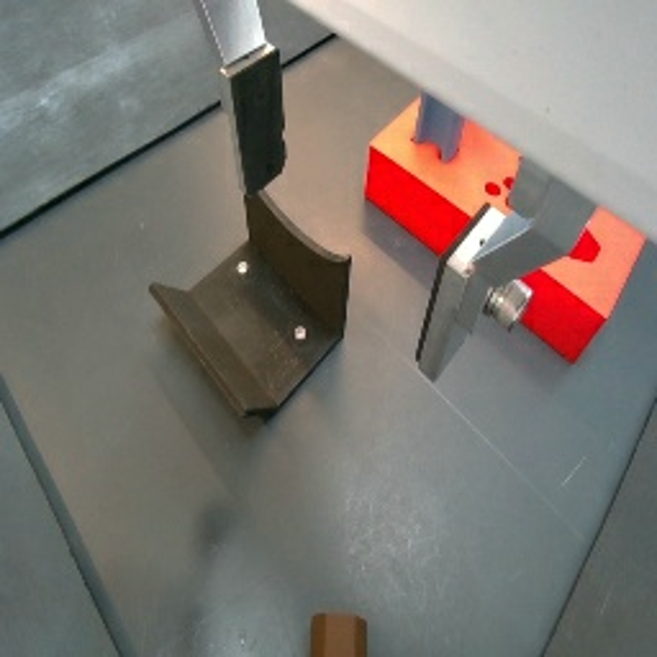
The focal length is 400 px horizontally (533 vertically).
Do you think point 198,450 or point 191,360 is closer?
point 198,450

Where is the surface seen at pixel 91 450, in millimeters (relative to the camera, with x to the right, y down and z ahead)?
(-170, 68, 294)

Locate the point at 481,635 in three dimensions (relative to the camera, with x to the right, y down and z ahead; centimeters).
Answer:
(9.9, 14.3, 24.7)

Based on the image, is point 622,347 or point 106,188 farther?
point 106,188

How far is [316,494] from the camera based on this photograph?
0.284 metres

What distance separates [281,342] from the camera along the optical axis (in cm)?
33.2

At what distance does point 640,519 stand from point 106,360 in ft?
1.307

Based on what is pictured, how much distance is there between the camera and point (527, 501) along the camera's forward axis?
28.4 centimetres

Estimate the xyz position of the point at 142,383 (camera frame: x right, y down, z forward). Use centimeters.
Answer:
(-14.3, 3.3, 32.0)

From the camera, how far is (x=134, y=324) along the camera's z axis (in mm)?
345

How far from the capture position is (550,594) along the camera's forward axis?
0.257 metres

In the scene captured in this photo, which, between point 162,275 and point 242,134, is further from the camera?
point 162,275

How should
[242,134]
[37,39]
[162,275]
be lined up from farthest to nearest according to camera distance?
[37,39] > [162,275] > [242,134]

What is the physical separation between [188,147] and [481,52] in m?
0.444

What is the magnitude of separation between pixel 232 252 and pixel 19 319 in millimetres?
188

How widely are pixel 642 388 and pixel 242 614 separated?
33.9 cm

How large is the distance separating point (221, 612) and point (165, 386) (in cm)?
13.6

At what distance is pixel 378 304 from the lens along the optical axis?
361mm

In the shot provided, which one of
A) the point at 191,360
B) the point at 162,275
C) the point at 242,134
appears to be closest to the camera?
the point at 242,134

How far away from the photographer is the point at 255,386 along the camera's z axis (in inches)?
12.13

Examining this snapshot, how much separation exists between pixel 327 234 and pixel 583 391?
247 mm

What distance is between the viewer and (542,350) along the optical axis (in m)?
0.343

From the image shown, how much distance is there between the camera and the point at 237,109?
0.497 ft
